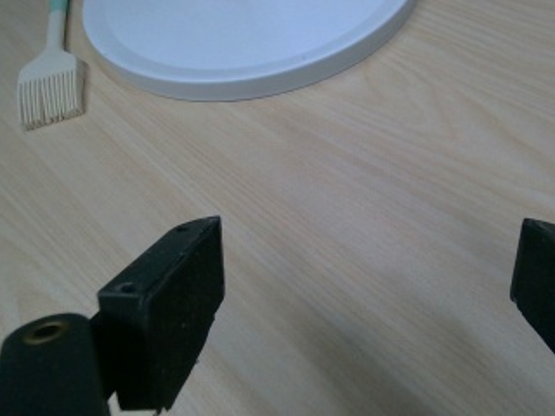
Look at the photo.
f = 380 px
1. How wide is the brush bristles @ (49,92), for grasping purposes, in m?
0.030 m.
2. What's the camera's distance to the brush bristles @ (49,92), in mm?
192 mm.
